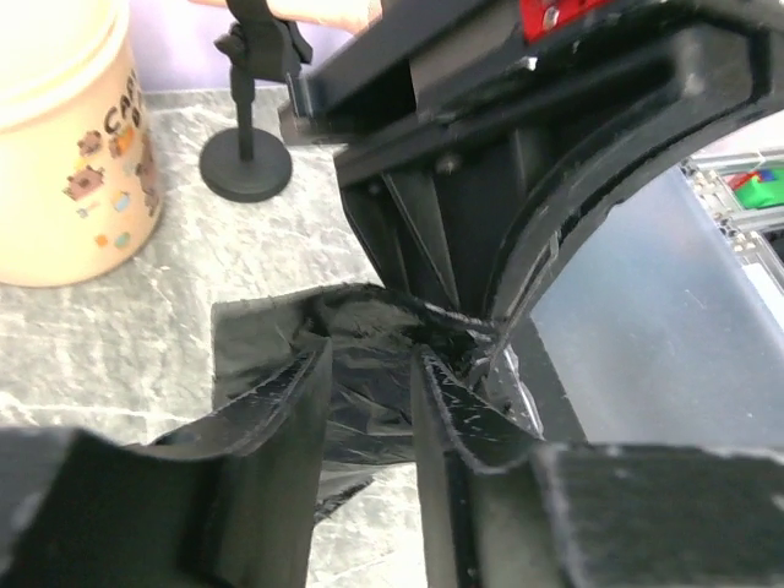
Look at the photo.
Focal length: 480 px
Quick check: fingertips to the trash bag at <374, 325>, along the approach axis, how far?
0.5 centimeters

